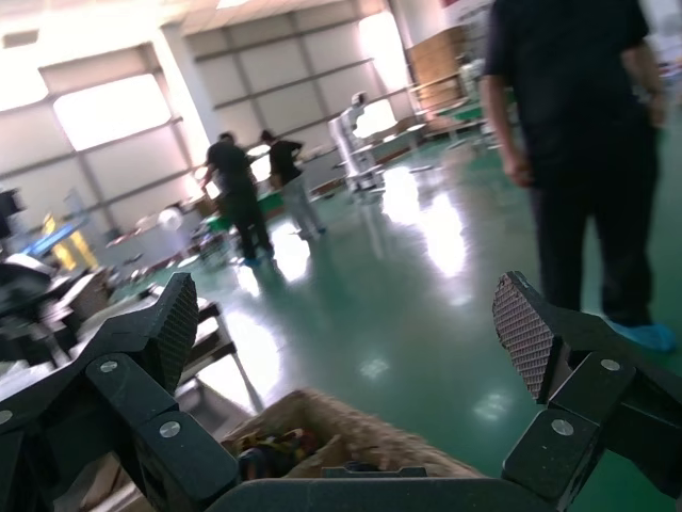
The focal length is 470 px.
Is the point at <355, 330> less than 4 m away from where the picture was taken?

yes

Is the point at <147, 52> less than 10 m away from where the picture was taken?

yes

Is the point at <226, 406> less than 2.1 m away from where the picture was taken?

yes

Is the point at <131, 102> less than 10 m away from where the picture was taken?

yes

